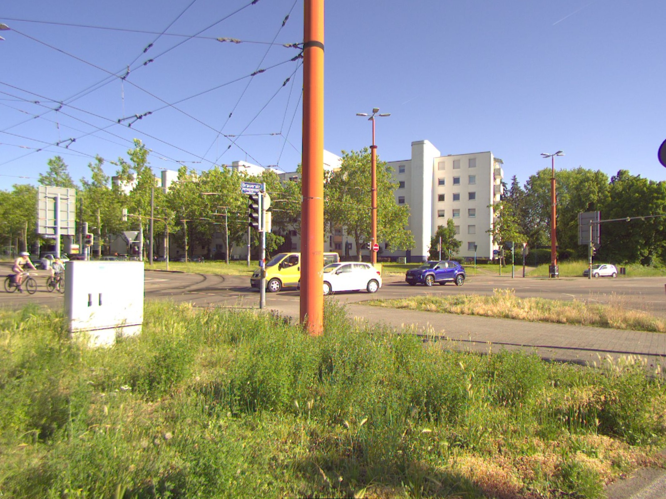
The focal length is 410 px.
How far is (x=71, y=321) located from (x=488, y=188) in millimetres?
70748

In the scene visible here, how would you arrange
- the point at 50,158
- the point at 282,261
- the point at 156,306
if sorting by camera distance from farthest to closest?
the point at 50,158 → the point at 282,261 → the point at 156,306

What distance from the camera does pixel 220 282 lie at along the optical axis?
25.3 metres

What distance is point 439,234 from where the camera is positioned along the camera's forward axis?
6024cm

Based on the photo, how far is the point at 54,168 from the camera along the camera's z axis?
54.3 m

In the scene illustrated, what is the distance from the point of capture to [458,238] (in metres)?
59.4

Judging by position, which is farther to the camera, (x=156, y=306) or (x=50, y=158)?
(x=50, y=158)

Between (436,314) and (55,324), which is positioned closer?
(55,324)

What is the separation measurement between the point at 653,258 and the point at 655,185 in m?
11.9

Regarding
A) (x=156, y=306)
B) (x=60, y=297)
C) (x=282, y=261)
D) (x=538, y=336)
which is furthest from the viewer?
(x=282, y=261)

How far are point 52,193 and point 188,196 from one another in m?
29.7

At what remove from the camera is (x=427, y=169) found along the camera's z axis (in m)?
72.3

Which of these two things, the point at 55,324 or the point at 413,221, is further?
the point at 413,221

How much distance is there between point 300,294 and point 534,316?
655 centimetres

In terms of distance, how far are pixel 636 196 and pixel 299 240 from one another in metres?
64.9

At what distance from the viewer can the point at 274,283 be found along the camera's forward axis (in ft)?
68.8

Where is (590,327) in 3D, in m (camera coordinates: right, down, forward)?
(5.61, 1.64, 8.88)

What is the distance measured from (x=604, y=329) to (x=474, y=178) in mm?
65772

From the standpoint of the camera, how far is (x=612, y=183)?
62.5 metres

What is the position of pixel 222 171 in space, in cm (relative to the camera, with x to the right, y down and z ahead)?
(-1449, -990, 5414)

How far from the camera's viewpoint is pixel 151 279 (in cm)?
2786

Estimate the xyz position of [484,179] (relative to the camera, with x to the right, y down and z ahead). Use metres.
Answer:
(25.84, -11.43, 69.64)

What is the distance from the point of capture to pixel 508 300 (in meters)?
12.4
